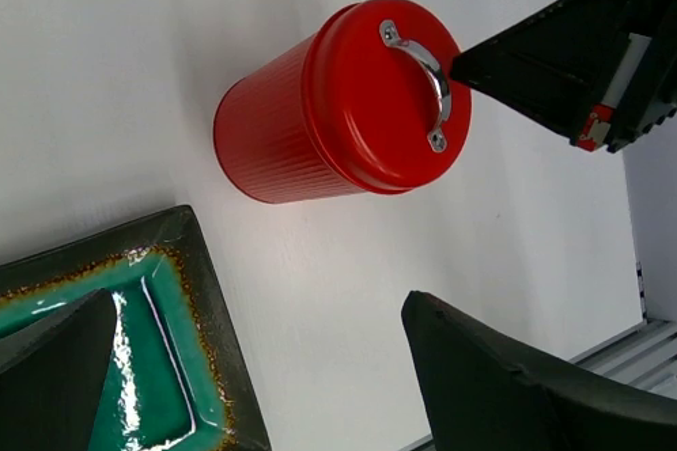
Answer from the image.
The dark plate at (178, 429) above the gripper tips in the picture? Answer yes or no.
No
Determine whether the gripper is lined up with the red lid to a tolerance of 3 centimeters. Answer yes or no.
No
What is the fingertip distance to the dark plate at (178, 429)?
27 centimeters
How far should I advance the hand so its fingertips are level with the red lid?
15 centimeters
